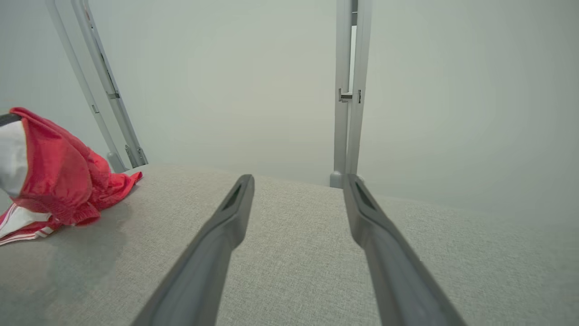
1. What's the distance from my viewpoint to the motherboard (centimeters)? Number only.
motherboard not found
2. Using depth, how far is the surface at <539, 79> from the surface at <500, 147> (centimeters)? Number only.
15.5
